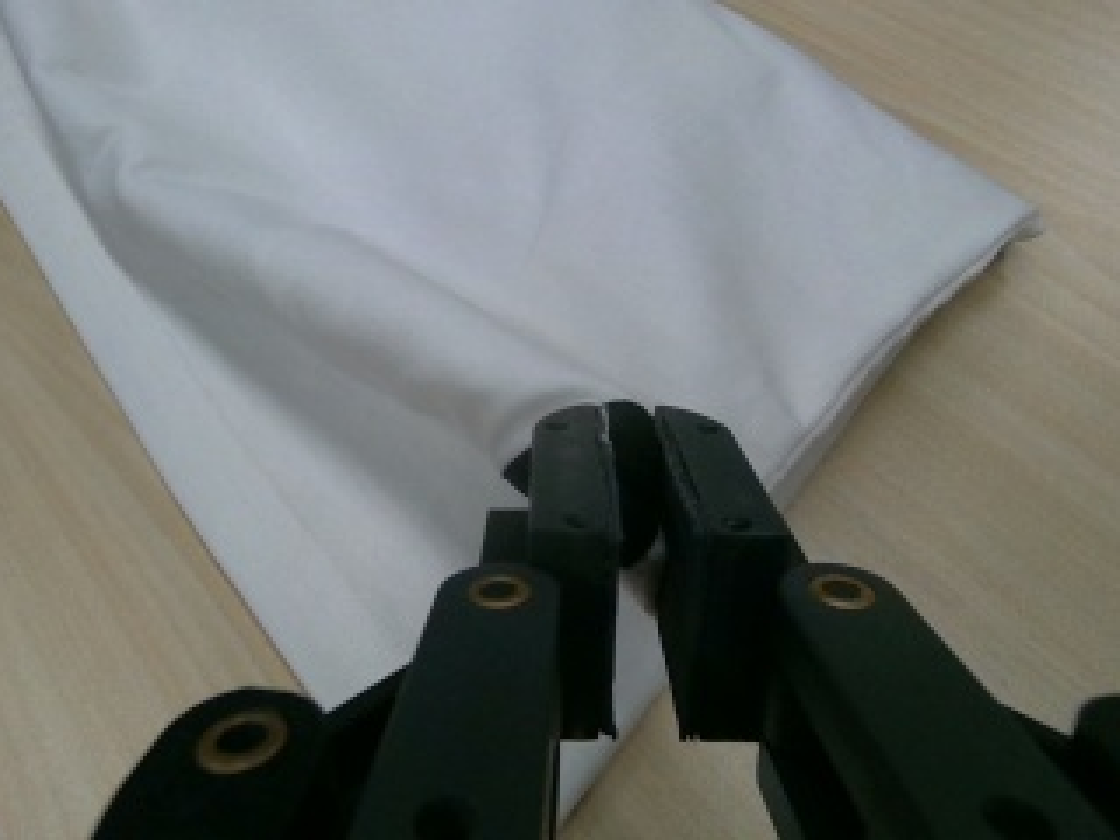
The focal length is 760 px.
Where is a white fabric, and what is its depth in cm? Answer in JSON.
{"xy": [463, 215], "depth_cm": 19.4}
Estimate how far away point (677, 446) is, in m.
0.094
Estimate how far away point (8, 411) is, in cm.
18.3
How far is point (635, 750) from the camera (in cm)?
13.2
